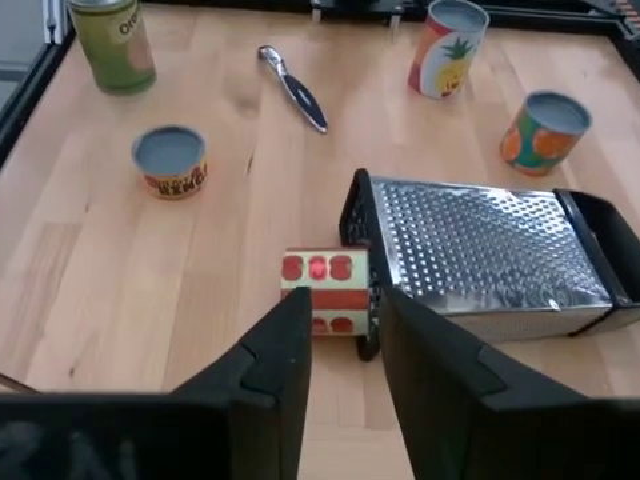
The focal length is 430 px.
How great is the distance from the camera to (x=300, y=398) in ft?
0.259

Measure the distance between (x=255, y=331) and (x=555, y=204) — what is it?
1.133 ft

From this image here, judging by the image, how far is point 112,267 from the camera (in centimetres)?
34.5

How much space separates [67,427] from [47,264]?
0.368 m

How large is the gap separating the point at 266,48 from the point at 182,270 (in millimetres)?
304

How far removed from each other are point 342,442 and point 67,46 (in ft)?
1.769

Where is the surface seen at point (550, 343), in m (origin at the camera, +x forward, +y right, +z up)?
(0.347, 0.181, -0.082)

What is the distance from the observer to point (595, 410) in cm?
3.9

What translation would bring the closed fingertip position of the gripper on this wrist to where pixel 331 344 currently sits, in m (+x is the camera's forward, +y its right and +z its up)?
(0.218, 0.001, -0.061)

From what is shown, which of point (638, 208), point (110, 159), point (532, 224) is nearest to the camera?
point (532, 224)

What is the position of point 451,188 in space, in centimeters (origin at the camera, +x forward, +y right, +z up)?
(34.0, 10.2, 4.0)

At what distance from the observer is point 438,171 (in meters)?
0.441

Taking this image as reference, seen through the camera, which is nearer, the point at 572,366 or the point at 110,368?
the point at 110,368

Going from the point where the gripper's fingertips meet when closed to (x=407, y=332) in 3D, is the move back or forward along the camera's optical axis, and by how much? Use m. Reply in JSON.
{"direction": "back", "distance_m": 0.026}

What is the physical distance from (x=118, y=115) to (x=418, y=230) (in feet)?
1.105

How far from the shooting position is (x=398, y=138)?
462 millimetres

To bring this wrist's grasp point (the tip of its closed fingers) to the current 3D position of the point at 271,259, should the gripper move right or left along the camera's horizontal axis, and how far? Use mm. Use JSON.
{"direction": "left", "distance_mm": 48}

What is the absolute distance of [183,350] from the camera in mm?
314

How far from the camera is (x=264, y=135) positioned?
0.447 meters

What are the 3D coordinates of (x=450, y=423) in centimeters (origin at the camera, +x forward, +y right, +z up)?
(6.6, 2.0, -2.8)

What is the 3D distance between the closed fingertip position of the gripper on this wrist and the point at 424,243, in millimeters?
202

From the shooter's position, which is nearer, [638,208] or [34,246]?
[34,246]

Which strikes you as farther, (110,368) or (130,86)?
(130,86)

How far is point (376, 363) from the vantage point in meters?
0.323

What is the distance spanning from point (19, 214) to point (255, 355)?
39.3cm

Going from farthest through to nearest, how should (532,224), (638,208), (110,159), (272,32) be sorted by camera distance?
(272,32)
(638,208)
(110,159)
(532,224)

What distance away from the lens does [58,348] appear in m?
0.305
